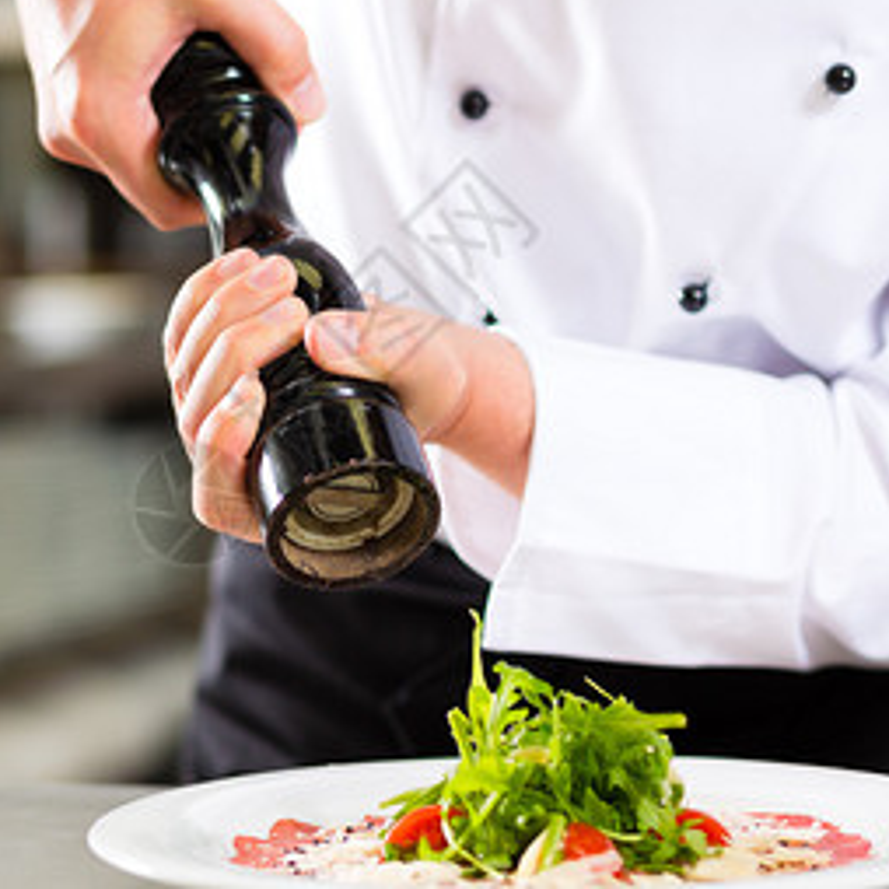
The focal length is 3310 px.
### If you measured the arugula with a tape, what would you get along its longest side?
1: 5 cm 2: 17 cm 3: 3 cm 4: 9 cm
4

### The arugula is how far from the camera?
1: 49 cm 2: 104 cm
2

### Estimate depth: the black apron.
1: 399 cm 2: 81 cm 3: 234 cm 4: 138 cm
4

